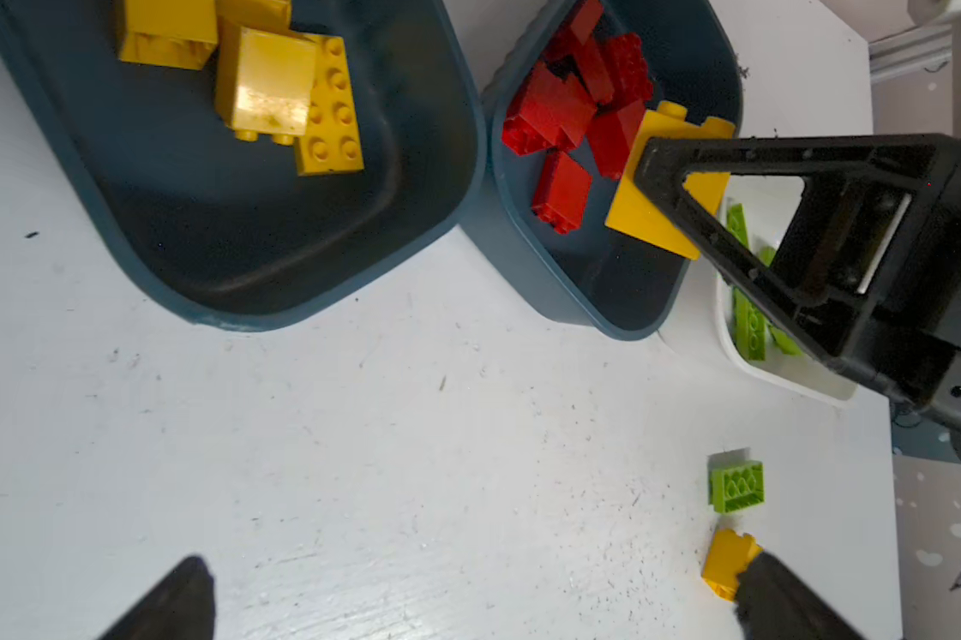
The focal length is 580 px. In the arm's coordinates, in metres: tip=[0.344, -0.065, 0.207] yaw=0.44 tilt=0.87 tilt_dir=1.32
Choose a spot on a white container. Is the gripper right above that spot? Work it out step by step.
White container: at (698, 323)
Where the gripper would land: (190, 445)
Error right in the image ≈ 0.301 m
Error up in the image ≈ 0.055 m
Image right, in the arm's axes = (cos(yaw), sin(yaw)) = (cos(0.44), sin(0.44)) = (0.905, 0.426)
Image up, in the arm's axes = (-sin(yaw), cos(yaw)) = (-0.426, 0.905)
Move = error right · image right + error up · image up = 0.301 · (0.905, 0.426) + 0.055 · (-0.426, 0.905) = (0.249, 0.178) m
New position = tip + move = (0.344, -0.065) + (0.249, 0.178) = (0.593, 0.113) m
Length of the move = √(0.249² + 0.178²) = 0.306 m
Lined up (within 0.02 m)? 0.306 ≥ 0.02, so no
